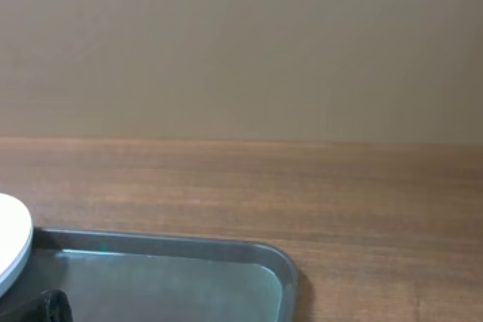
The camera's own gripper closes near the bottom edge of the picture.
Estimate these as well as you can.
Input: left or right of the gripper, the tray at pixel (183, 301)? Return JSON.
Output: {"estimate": "left"}
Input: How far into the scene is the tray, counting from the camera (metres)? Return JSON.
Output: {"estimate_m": 0.354}
